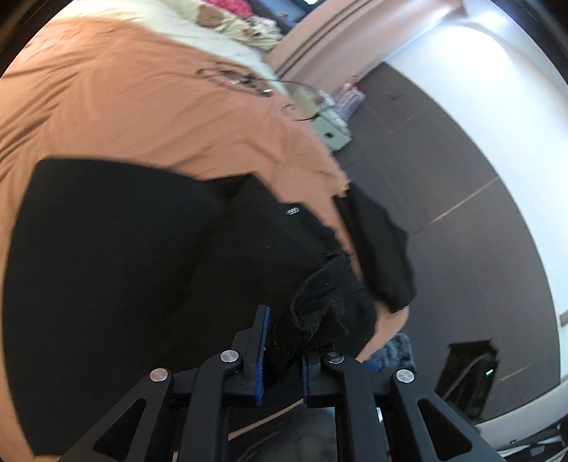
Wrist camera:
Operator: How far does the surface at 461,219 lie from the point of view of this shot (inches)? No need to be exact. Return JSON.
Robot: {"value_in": 44}
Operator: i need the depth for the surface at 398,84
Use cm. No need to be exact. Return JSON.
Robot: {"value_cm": 140}
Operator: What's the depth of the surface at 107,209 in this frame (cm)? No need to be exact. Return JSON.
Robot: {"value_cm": 18}
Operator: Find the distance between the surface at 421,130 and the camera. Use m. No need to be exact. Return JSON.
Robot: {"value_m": 1.30}
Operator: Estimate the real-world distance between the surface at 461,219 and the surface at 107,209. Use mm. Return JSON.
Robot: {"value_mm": 1568}
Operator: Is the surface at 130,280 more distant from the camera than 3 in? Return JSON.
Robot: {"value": true}
